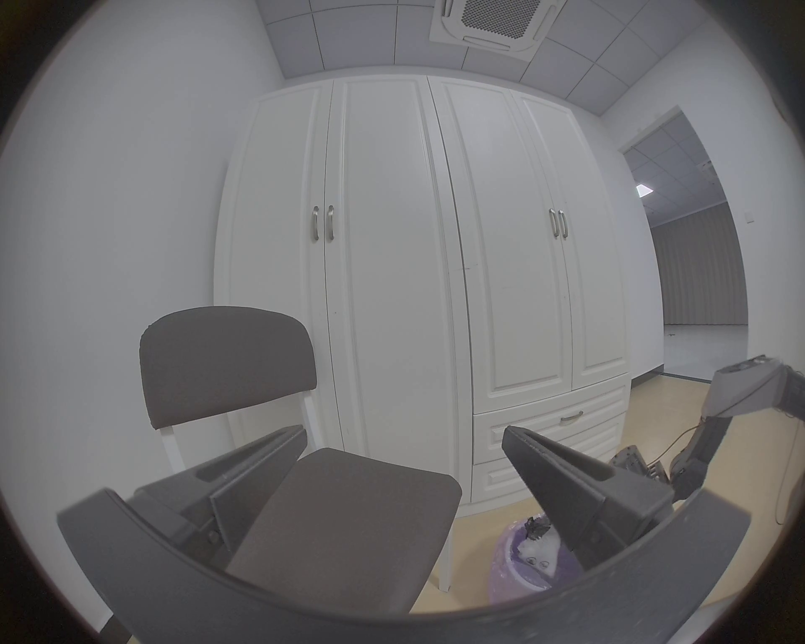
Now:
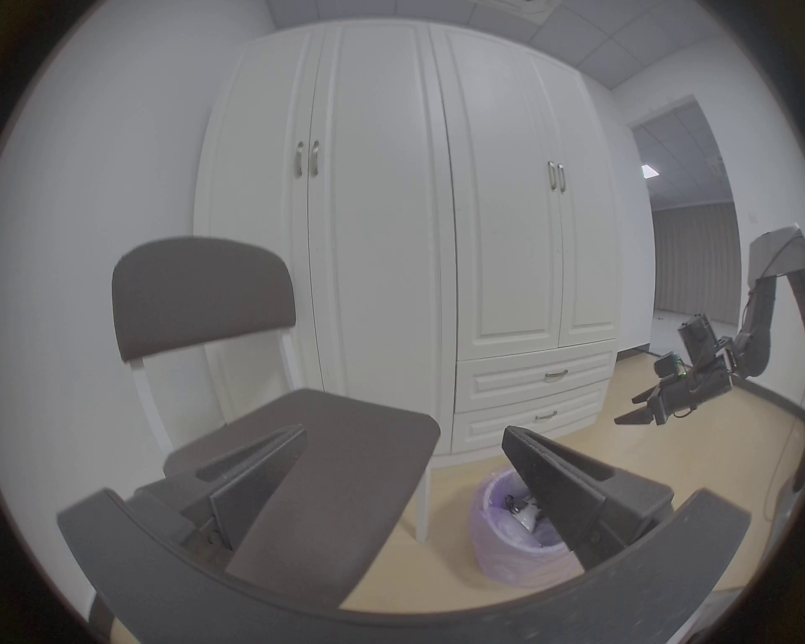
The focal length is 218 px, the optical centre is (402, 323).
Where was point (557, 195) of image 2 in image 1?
[559, 241]
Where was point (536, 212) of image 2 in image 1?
[541, 262]
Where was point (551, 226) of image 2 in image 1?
[556, 273]
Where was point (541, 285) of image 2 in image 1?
[551, 333]
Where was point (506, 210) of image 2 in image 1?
[513, 264]
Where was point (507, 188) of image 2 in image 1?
[513, 243]
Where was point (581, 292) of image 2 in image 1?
[590, 333]
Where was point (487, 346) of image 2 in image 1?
[503, 398]
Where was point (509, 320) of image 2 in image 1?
[522, 370]
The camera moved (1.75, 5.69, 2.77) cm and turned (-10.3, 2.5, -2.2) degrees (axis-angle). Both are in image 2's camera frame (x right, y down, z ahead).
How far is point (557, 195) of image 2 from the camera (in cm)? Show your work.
Same point in image 1: (559, 241)
Lens distortion: too large to triangulate
Depth ≈ 57.3 cm
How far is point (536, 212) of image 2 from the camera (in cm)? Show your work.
Same point in image 1: (541, 262)
Lens distortion: too large to triangulate
Depth ≈ 57.9 cm
